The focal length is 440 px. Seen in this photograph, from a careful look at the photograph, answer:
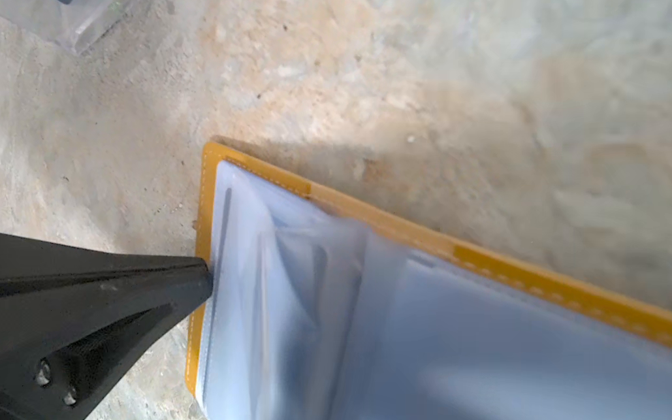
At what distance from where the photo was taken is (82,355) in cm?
15.1

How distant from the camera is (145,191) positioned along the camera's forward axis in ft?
0.647

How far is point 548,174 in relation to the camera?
0.322ft

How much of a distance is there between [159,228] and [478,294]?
5.75 inches

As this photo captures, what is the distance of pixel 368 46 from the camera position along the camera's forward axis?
119 mm

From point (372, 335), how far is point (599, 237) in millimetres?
50

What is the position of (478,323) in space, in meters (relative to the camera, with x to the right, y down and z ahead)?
(0.028, 0.023, 0.100)

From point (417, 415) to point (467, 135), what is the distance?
61 mm

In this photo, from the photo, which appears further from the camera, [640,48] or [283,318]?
[283,318]

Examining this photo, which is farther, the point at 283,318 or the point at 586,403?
the point at 283,318

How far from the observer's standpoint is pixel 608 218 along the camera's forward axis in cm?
9.3

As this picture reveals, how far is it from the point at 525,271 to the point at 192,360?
138mm

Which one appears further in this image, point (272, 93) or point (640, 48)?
point (272, 93)

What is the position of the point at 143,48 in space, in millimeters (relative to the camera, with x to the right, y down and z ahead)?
(-87, -67, 186)

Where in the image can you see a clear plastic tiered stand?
(119, 8)

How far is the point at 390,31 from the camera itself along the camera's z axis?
11.5 cm

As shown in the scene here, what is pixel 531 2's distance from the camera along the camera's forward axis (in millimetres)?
97

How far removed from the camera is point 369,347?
11.2 cm
